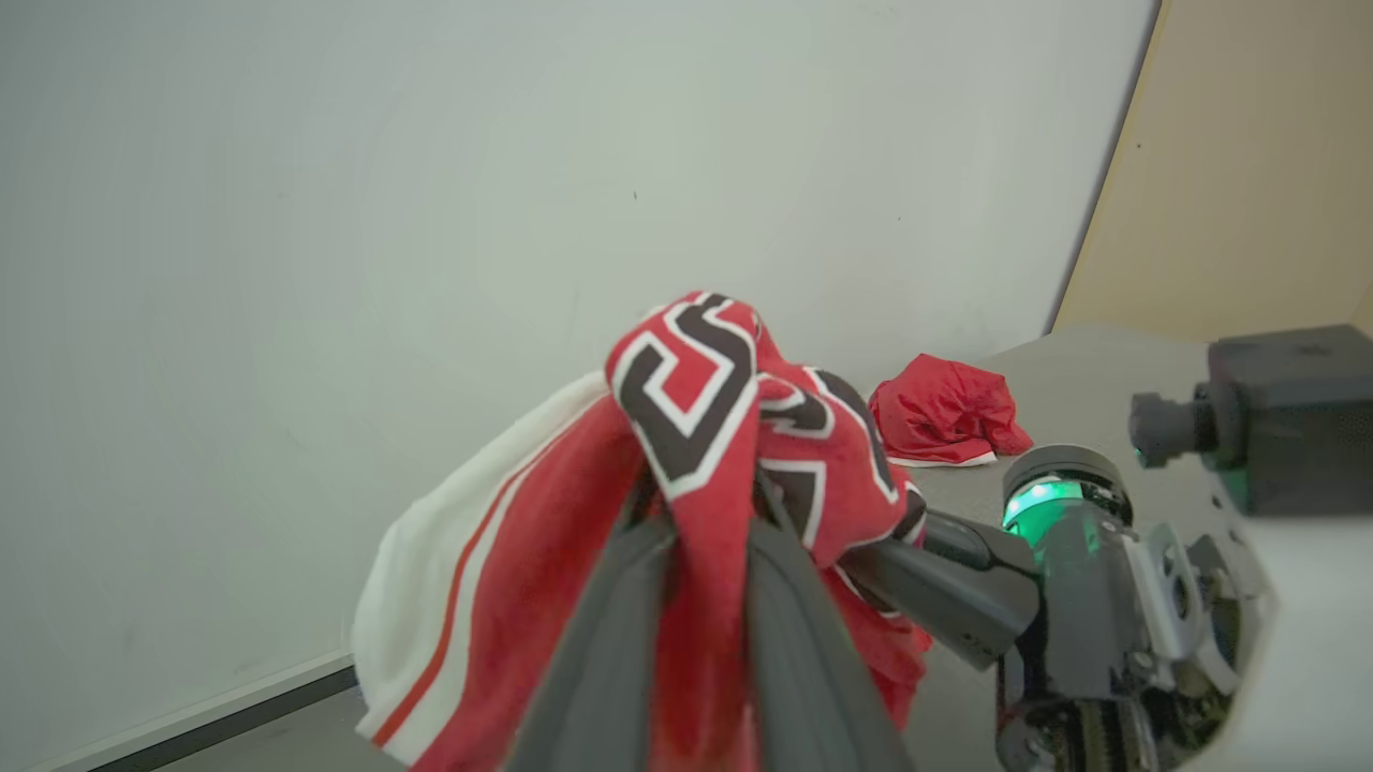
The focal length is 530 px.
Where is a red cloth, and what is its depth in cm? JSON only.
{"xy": [941, 409], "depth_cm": 54.2}
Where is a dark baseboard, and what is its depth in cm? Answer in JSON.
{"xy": [207, 736], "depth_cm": 56.4}
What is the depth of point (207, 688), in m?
0.555
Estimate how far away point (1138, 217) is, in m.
1.308
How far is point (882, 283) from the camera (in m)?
1.010
